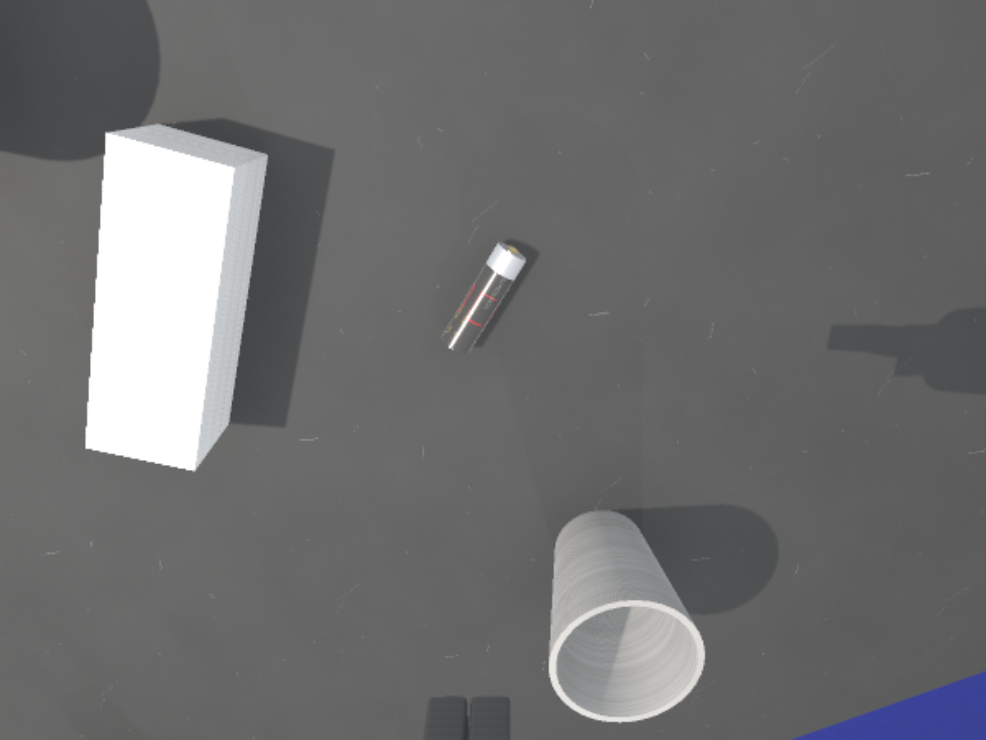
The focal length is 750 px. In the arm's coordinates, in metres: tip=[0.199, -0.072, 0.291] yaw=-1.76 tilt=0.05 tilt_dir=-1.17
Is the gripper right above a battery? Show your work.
Battery: at (483, 298)
Spot straight below the gripper: (477, 337)
Error right in the image ≈ 0.003 m
Error up in the image ≈ 0.019 m
Image right, in the arm's axes = (cos(yaw), sin(yaw)) = (cos(-1.76), sin(-1.76)) = (-0.188, -0.982)
Image up, in the arm's axes = (-sin(yaw), cos(yaw)) = (0.982, -0.188)
Move = error right × image right + error up × image up = 0.003 × (-0.188, -0.982) + 0.019 × (0.982, -0.188) = (0.018, -0.007) m
Goal = tip + move = (0.199, -0.072) + (0.018, -0.007) = (0.217, -0.079) m
Distance to move = √(0.018² + (-0.007)²) = 0.019 m
Lined up (within 0.02 m)? 0.019 < 0.02, so yes
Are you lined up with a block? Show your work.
Block: at (170, 291)
Spot straight below the gripper: (477, 337)
Error right in the image ≈ -0.114 m
Error up in the image ≈ 0.034 m
Image right, in the arm's axes = (cos(yaw), sin(yaw)) = (cos(-1.76), sin(-1.76)) = (-0.188, -0.982)
Image up, in the arm's axes = (-sin(yaw), cos(yaw)) = (0.982, -0.188)
Move = error right × image right + error up × image up = -0.114 × (-0.188, -0.982) + 0.034 × (0.982, -0.188) = (0.055, 0.106) m
Goal = tip + move = (0.199, -0.072) + (0.055, 0.106) = (0.254, 0.034) m
Distance to move = √(0.055² + 0.106²) = 0.119 m
Lined up (within 0.02 m)? 0.119 ≥ 0.02, so no
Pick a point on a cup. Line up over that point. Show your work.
Cup: at (620, 642)
Spot straight below the gripper: (477, 337)
Error right in the image ≈ 0.064 m
Error up in the image ≈ -0.147 m
Image right, in the arm's axes = (cos(yaw), sin(yaw)) = (cos(-1.76), sin(-1.76)) = (-0.188, -0.982)
Image up, in the arm's axes = (-sin(yaw), cos(yaw)) = (0.982, -0.188)
Move = error right × image right + error up × image up = 0.064 × (-0.188, -0.982) + (-0.147) × (0.982, -0.188) = (-0.156, -0.035) m
Goal = tip + move = (0.199, -0.072) + (-0.156, -0.035) = (0.043, -0.107) m
Distance to move = √((-0.156)² + (-0.035)²) = 0.160 m
Lined up already (within 0.02 m)? 0.160 ≥ 0.02, so no
